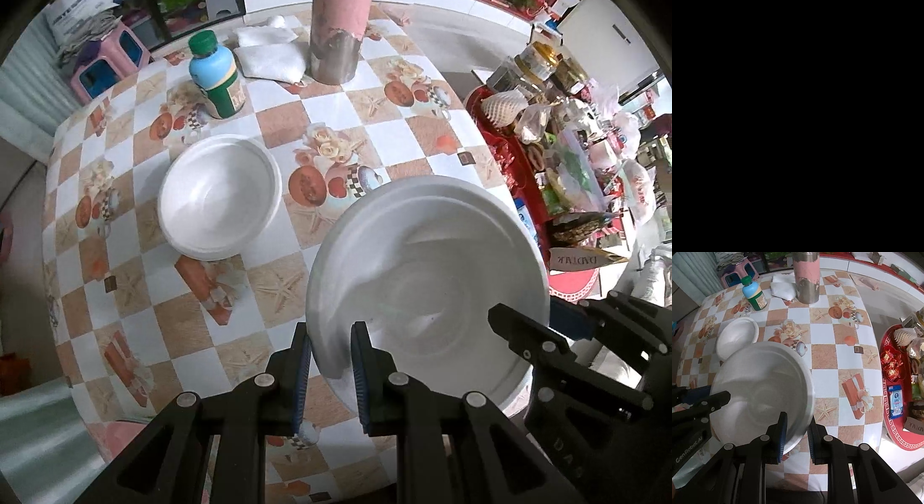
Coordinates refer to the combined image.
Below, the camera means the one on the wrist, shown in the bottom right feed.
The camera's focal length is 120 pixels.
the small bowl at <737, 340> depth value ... 306 mm.
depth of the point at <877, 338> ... 831 mm.
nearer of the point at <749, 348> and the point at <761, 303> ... The point at <749, 348>.
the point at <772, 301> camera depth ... 329 mm.
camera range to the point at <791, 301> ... 321 mm.
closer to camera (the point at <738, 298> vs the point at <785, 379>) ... The point at <785, 379>.
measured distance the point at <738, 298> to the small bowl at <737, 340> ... 222 mm.
